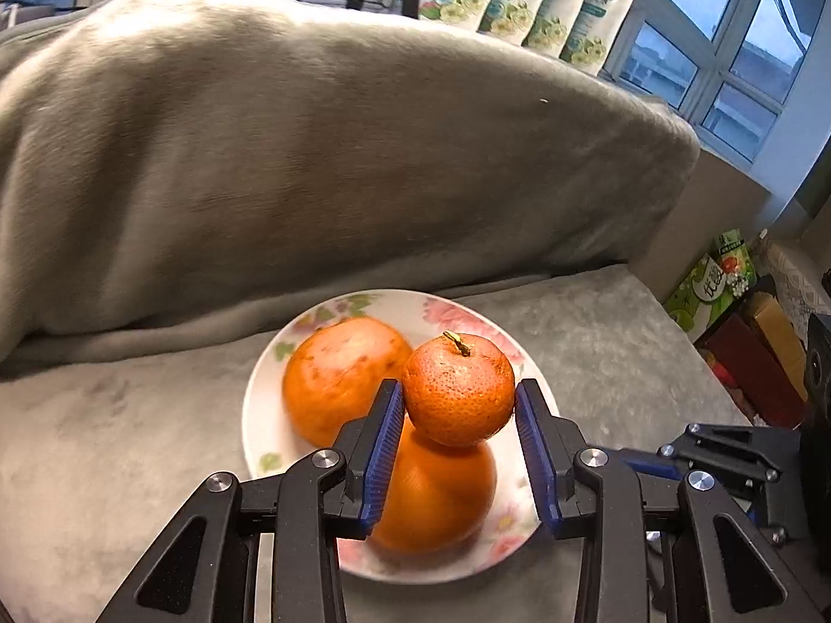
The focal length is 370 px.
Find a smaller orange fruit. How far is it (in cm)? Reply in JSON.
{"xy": [458, 381], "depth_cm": 11.1}
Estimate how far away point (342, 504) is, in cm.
6.7
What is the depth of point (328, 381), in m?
0.143
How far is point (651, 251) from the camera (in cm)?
49.3
